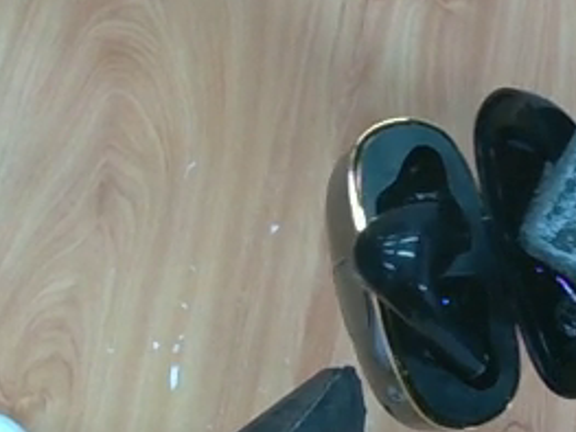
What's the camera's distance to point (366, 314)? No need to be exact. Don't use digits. Sixteen centimetres.
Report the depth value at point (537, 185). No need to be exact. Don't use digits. Fifteen centimetres.
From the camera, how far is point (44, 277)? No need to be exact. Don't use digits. Thirty-six centimetres.
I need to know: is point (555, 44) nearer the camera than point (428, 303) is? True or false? False.
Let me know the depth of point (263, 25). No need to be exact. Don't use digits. Forty centimetres.
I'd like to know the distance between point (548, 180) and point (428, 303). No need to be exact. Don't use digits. Three centimetres.
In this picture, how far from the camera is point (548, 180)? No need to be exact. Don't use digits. Fourteen centimetres.
